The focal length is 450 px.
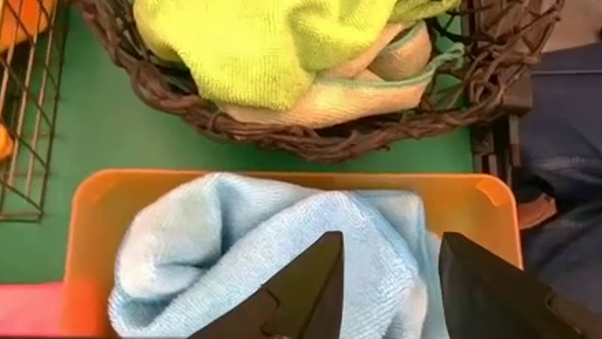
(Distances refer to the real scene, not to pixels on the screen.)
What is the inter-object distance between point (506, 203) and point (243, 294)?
168 mm

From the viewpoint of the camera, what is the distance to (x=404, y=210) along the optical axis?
0.26 m

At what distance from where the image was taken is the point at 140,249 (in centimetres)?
20.1

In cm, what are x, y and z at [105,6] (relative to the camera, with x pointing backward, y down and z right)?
(-25.8, -9.1, -10.9)

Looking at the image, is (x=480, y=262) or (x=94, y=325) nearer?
(x=480, y=262)

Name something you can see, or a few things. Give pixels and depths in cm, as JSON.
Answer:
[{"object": "tan bin", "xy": [101, 205], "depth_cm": 26.2}, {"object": "blue towel", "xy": [238, 254], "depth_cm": 21.2}]

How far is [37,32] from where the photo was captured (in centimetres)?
33.5

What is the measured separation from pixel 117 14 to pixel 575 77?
1.680 ft

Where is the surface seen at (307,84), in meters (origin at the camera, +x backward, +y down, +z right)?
(-0.245, -0.046, 0.004)

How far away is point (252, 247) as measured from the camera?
0.702 feet

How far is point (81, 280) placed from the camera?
0.818 ft

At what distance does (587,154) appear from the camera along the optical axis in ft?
1.63

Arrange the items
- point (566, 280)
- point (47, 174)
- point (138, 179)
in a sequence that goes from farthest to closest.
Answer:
point (566, 280) → point (47, 174) → point (138, 179)

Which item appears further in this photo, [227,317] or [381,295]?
[381,295]

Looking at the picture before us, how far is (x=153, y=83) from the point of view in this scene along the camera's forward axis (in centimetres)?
22.3

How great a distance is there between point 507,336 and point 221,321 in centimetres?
4.3

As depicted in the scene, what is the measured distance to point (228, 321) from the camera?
0.209ft

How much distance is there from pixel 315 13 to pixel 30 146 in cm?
21.9
